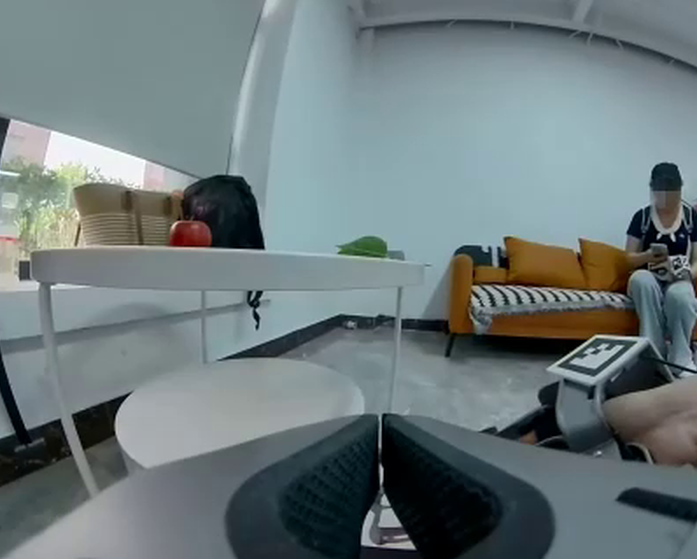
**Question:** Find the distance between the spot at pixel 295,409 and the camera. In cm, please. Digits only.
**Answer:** 43.5

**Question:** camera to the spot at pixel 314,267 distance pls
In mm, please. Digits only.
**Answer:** 193

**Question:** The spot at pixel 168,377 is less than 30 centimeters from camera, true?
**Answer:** nope

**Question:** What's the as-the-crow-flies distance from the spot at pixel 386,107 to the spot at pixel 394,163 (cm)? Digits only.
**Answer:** 52.4

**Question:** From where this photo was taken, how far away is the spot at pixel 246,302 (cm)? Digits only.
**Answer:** 104.2

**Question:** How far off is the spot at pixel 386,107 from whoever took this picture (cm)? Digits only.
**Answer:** 198.4

